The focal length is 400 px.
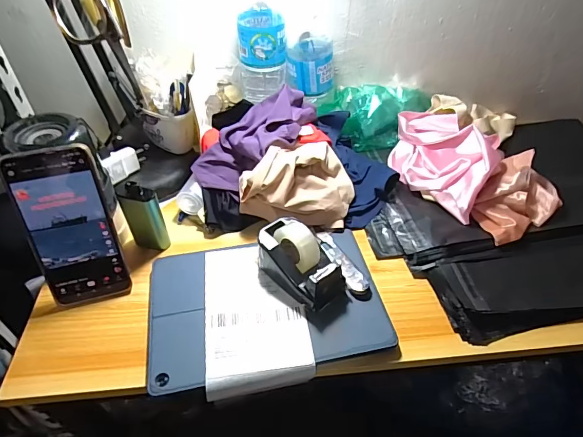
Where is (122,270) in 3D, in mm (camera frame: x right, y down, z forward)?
(-182, 56, 431)

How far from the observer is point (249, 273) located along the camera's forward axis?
446mm

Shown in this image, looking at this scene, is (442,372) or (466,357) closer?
(466,357)

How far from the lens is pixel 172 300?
41.9cm

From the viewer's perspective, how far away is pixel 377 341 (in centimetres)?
39.5

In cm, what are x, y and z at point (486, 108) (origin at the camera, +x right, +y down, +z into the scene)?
(32.1, -18.1, 65.2)

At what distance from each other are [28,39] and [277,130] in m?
0.346

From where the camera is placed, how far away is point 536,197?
0.500m

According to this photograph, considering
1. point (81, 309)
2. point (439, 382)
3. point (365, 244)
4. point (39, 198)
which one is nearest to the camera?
point (39, 198)

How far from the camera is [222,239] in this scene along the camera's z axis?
505mm

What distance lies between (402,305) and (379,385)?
7.48 inches

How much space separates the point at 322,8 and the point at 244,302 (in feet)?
1.271

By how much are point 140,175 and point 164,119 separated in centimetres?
8.4

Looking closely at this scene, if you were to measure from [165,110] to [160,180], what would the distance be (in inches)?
3.63

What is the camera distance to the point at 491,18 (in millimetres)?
550

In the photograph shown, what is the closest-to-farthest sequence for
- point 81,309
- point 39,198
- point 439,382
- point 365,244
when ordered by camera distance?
point 39,198 → point 81,309 → point 365,244 → point 439,382

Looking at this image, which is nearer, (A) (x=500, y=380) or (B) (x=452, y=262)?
(B) (x=452, y=262)

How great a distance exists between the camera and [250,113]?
53.4cm

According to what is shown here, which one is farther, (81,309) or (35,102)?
(35,102)

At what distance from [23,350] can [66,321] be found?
0.043m

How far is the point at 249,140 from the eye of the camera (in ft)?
1.632

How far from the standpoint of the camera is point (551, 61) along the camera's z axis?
0.605 metres

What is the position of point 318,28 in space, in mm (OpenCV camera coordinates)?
(37, -256, 537)
